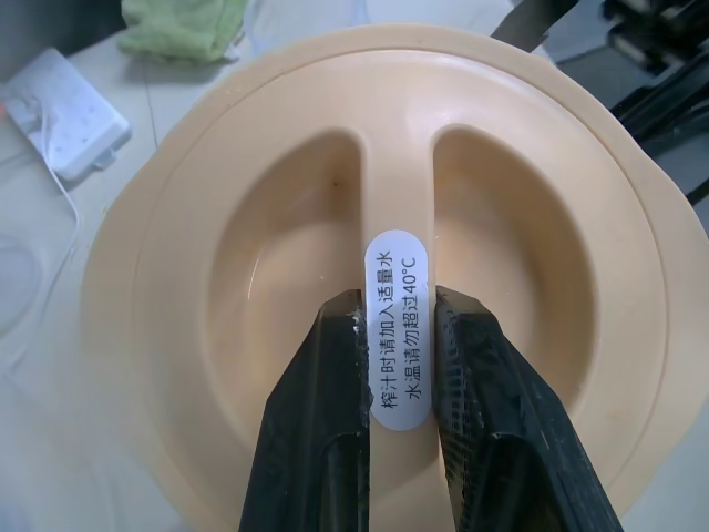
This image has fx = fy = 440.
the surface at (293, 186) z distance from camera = 10.9 centimetres
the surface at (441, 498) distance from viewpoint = 8.8 centimetres
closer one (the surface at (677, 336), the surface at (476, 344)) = The surface at (476, 344)
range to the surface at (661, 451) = 9.6 centimetres
